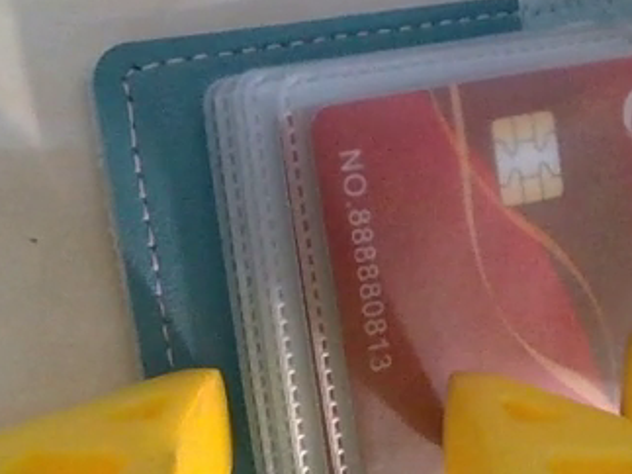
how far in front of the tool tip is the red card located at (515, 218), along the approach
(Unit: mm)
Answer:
15 mm
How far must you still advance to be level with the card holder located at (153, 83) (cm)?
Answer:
1.6 cm
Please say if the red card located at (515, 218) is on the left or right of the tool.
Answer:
Right
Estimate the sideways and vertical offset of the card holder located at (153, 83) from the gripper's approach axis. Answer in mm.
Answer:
Left by 22 mm, then up by 36 mm
